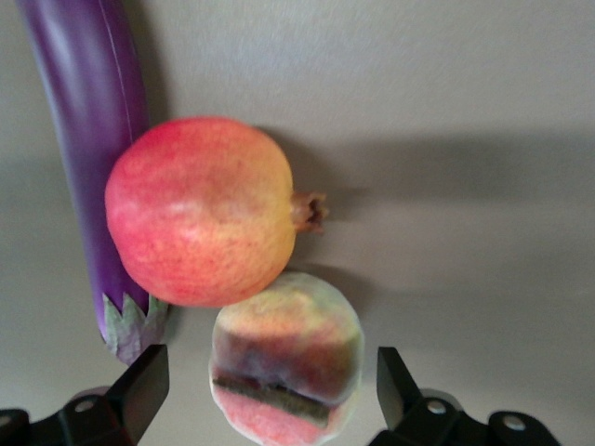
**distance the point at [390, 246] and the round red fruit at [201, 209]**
About 105 mm

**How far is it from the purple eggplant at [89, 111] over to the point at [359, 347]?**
About 157 mm

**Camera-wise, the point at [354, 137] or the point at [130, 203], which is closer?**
The point at [130, 203]

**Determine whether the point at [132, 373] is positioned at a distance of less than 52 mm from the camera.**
No

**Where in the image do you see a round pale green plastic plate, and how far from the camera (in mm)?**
This photo doesn't show any round pale green plastic plate.

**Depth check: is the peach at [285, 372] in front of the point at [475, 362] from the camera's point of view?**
Yes

